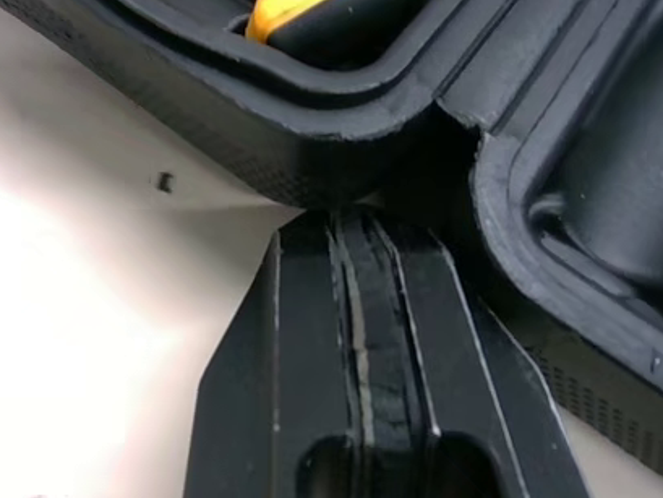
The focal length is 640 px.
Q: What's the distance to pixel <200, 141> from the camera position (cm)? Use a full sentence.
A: Measured from the camera, pixel <200, 141> is 9.9 centimeters away.
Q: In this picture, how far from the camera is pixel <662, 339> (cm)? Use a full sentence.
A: The picture puts pixel <662, 339> at a depth of 6.6 centimeters.
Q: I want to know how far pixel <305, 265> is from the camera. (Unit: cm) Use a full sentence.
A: Along the camera's viewing axis, pixel <305, 265> is 7.0 centimeters out.
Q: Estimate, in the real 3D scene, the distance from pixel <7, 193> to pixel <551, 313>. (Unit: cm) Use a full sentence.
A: The distance separating pixel <7, 193> and pixel <551, 313> is roughly 8.2 centimeters.
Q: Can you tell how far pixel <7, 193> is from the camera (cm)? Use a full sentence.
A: Pixel <7, 193> appears at a camera distance of 10.0 centimeters.
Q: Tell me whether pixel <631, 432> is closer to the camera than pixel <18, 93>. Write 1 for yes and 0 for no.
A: 1
